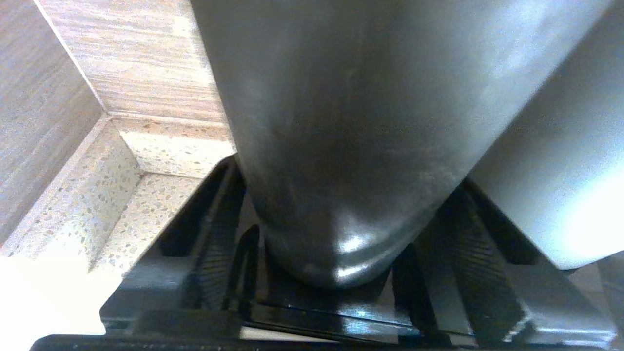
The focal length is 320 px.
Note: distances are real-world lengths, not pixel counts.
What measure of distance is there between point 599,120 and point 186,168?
218 millimetres

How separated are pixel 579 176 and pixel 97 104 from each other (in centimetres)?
24.4

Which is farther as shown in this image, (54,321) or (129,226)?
(129,226)

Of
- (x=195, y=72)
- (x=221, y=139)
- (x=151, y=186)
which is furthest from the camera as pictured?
(x=151, y=186)

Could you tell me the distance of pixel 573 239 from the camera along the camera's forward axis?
0.281 ft

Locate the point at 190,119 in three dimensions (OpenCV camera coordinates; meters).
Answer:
(-0.077, -0.039, 0.202)

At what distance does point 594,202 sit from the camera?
0.086 m

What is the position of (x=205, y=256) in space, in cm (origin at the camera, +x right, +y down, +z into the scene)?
(-2.1, 1.5, 6.4)

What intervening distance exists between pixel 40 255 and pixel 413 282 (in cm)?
17.6

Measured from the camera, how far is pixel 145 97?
0.635 ft

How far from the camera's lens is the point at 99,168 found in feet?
0.623

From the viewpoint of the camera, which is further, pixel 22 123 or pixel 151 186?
pixel 151 186

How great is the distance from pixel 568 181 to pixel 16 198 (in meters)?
0.229

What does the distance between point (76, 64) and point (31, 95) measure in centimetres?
3.4

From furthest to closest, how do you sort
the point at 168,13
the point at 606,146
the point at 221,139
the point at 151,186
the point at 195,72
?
the point at 151,186, the point at 221,139, the point at 195,72, the point at 168,13, the point at 606,146

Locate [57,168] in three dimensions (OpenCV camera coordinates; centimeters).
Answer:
(-14.2, -0.6, 17.6)

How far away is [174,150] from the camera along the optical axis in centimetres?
21.1

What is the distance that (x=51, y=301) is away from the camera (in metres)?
0.163

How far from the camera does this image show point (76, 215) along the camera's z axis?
17.5cm

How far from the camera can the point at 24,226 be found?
0.518ft

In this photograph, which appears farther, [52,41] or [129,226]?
[129,226]

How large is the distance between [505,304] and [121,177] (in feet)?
0.735

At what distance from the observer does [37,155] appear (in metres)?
0.163
